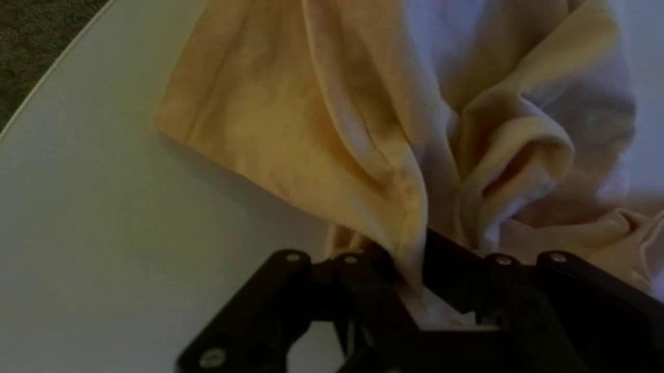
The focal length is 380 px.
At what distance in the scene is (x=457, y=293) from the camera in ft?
0.36

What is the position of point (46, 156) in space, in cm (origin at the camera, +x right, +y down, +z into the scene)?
(-15.7, -1.7, 20.8)

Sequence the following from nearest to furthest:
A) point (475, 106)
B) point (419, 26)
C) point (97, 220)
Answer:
point (419, 26), point (475, 106), point (97, 220)

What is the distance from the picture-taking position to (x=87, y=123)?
0.20 metres

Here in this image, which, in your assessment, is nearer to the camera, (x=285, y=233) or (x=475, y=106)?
(x=475, y=106)

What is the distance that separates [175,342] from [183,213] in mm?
91

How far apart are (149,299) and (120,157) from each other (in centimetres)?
9.0

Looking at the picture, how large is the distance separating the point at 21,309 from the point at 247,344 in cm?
22.9

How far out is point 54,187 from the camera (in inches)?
8.39

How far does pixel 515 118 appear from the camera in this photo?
0.17 meters

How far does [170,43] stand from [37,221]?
0.13 meters

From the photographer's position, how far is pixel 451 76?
0.18 metres

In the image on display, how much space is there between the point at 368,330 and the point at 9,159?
0.23 m

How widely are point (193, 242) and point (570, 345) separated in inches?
7.83

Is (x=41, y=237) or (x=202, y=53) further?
(x=41, y=237)

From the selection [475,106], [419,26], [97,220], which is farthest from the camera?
[97,220]

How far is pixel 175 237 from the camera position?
22.5cm

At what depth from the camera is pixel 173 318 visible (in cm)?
24.2

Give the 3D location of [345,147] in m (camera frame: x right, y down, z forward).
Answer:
(0.005, -0.017, 0.157)

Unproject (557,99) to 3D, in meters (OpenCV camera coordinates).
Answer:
(0.099, -0.040, 0.169)

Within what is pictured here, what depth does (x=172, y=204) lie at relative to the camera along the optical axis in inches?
8.63

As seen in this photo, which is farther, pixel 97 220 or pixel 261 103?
pixel 97 220

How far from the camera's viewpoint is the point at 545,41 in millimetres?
174
